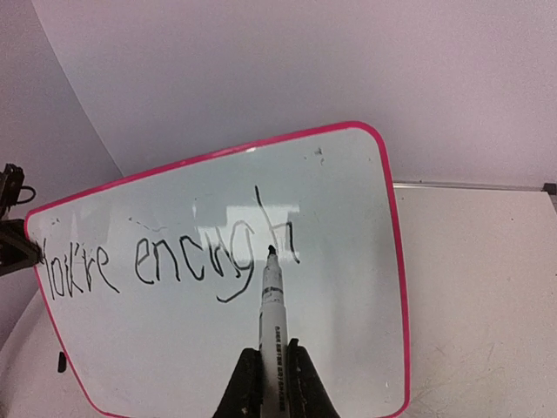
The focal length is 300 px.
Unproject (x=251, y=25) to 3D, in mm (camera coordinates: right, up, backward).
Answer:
(-36, 316, -444)

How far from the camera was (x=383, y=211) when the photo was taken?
226 millimetres

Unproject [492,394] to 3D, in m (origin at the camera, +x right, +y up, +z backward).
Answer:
(0.259, -0.215, -0.241)

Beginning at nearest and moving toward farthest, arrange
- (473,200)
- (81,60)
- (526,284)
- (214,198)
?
(214,198) < (526,284) < (473,200) < (81,60)

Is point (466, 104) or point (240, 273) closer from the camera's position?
point (240, 273)

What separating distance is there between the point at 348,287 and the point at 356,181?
0.09 metres

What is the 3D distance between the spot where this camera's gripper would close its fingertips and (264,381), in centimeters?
2.2

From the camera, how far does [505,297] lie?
1.043ft

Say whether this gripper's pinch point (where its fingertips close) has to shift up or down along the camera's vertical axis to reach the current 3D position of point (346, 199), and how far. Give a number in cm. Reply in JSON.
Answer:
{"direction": "up", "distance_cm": 6.0}

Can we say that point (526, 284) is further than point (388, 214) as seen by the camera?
Yes

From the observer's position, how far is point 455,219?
1.443 ft

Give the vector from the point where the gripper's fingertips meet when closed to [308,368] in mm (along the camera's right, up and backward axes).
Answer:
(8, 8, 20)

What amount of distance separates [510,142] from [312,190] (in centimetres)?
45.1

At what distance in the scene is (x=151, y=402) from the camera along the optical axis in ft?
0.96

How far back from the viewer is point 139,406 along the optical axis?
0.970ft

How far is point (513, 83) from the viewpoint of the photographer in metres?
0.35

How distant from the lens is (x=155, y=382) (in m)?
0.29

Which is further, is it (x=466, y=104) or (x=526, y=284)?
(x=466, y=104)

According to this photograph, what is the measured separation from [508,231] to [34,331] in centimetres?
95.7

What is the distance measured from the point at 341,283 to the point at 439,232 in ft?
0.94

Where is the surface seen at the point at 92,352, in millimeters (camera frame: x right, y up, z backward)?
(-219, -172, -294)

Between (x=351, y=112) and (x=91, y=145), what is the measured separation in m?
0.73

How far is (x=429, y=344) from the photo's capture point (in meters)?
0.32

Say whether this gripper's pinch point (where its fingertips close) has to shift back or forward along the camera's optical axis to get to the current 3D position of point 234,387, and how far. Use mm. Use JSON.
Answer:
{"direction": "back", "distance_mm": 27}

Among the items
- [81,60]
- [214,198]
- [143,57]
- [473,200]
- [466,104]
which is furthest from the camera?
[81,60]

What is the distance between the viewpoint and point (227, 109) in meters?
0.59

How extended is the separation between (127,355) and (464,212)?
0.54 meters
